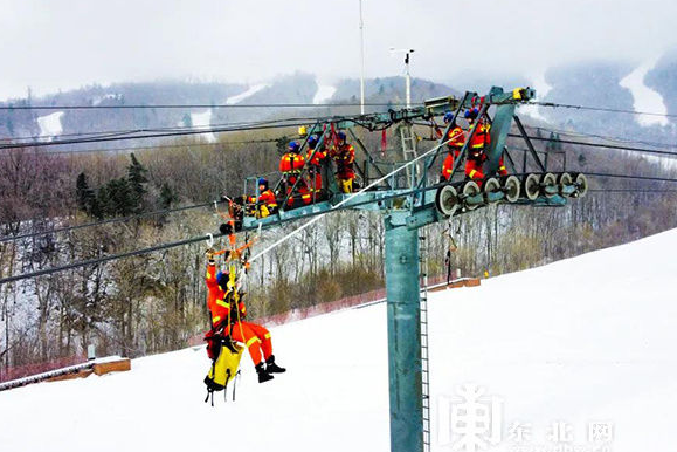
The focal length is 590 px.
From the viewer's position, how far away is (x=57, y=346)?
154 ft

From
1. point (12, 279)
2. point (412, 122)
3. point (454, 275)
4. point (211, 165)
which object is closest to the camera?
point (12, 279)

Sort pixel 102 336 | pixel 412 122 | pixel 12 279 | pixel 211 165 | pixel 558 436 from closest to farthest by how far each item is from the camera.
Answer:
pixel 12 279
pixel 412 122
pixel 558 436
pixel 102 336
pixel 211 165

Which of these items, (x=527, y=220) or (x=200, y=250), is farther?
(x=527, y=220)

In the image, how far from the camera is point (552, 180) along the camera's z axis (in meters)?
12.7

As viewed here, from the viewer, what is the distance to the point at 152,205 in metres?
56.7

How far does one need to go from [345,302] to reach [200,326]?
13212 millimetres

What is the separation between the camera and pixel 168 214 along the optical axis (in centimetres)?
5573

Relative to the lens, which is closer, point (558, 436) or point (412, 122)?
point (412, 122)

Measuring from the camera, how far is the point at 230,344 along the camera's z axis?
27.7 ft

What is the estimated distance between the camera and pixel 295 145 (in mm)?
13972

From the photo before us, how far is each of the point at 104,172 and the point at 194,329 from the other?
23.5 meters

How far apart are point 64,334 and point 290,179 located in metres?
42.8

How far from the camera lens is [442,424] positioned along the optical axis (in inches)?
740

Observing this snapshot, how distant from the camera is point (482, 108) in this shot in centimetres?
1162

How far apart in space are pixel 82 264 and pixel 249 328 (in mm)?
2596

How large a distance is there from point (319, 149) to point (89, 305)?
130ft

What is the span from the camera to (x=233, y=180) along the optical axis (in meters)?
63.6

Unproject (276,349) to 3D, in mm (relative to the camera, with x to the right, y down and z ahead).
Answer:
(-3240, 6450, 30875)

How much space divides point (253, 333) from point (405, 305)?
4022 mm

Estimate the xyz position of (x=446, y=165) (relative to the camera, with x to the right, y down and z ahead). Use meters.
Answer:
(2.34, -1.31, 12.89)

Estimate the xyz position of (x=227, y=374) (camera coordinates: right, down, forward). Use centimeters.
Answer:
(-160, 213, 851)

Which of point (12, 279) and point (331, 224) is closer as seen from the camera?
point (12, 279)
